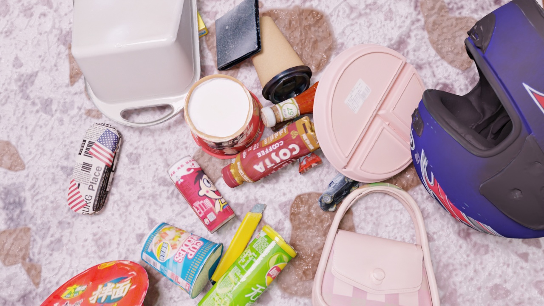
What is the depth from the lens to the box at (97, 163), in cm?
68.7
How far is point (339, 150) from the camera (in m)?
0.683
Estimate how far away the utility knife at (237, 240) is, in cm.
67.3
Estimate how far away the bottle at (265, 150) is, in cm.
65.3
